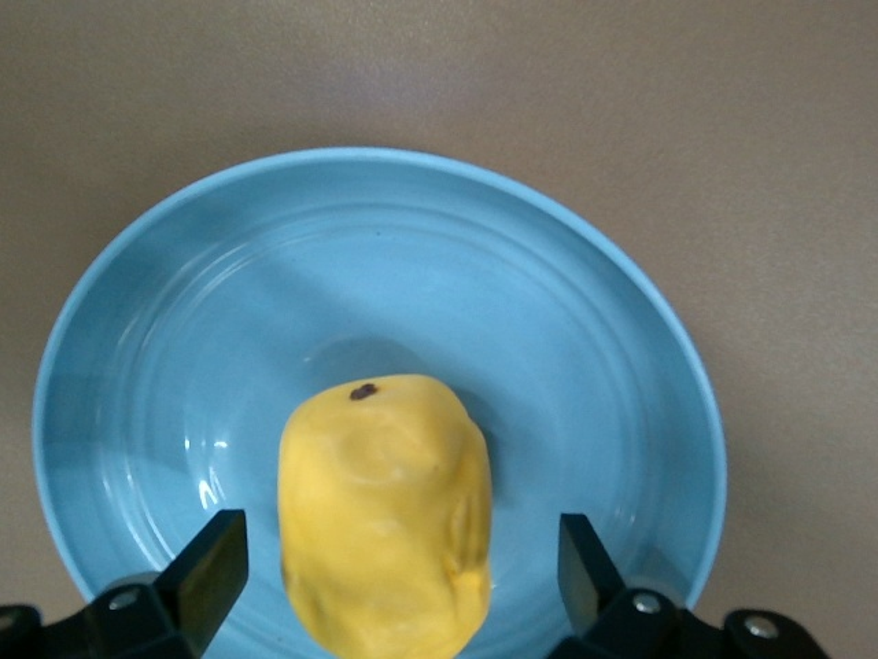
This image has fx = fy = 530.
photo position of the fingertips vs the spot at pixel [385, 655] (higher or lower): higher
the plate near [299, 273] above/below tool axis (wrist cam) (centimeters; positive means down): -8
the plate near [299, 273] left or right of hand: left
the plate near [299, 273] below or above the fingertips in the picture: above
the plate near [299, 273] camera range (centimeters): 15
